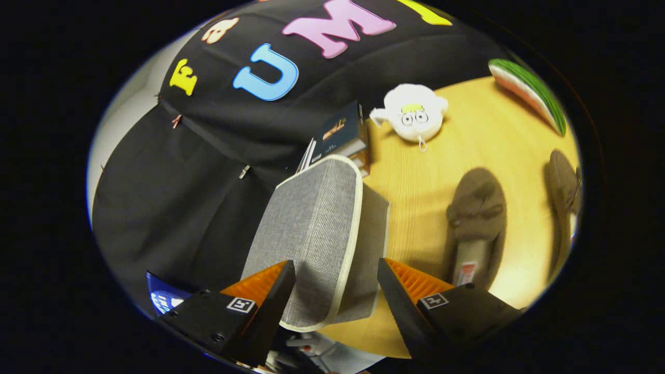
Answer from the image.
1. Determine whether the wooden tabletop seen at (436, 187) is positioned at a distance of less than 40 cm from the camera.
Yes
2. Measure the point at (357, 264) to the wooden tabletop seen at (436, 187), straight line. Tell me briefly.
Around 21.6 cm.
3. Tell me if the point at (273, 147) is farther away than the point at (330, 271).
Yes
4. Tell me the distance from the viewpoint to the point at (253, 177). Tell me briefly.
Around 110.2 cm.
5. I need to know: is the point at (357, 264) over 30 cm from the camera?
No
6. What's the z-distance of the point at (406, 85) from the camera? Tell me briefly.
Estimated at 32.8 cm.
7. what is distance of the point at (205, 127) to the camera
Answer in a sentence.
It's about 83.6 cm away.
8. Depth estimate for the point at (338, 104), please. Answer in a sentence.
That's 65.5 cm.
